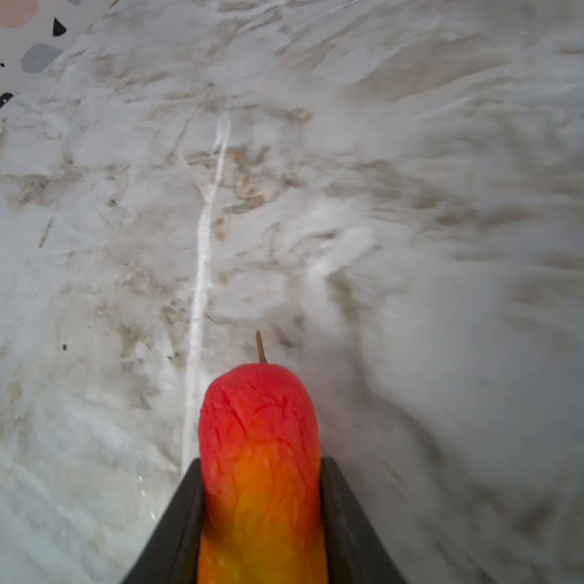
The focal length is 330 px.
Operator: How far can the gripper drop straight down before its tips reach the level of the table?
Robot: 22 millimetres.
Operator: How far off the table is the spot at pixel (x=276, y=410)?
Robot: 38 millimetres.
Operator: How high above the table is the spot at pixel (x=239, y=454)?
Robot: 42 millimetres.
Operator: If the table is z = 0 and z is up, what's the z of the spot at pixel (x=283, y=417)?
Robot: 37 millimetres.
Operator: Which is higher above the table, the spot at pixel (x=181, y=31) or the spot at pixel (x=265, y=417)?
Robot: The spot at pixel (x=265, y=417).
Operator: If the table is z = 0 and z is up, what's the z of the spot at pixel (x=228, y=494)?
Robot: 42 millimetres.
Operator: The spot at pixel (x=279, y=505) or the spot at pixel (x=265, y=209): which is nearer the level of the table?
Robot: The spot at pixel (x=265, y=209).
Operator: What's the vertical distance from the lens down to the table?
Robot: 124 millimetres.
